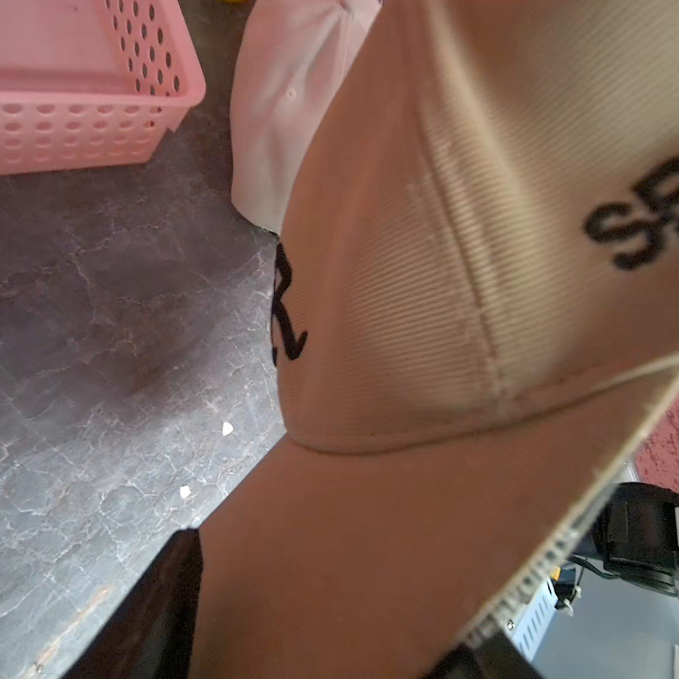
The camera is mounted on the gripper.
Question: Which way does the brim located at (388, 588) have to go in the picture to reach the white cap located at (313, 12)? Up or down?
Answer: Up

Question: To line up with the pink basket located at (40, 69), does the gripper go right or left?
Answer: Left

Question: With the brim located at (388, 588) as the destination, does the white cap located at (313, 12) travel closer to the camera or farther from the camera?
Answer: Closer

